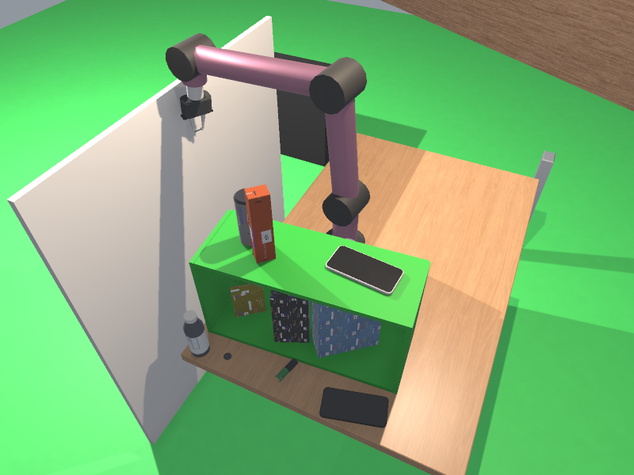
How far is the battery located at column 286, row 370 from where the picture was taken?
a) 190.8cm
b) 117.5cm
b

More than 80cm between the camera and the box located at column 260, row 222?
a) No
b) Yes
b

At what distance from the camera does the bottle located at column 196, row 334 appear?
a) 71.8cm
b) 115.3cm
b

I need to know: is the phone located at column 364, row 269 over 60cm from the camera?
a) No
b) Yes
b

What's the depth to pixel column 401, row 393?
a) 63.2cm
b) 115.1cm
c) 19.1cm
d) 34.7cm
b

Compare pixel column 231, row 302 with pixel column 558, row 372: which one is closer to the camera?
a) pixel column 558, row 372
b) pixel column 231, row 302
b

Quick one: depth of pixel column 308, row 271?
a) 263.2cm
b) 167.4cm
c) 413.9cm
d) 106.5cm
d

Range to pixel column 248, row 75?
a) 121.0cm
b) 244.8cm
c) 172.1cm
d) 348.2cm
a

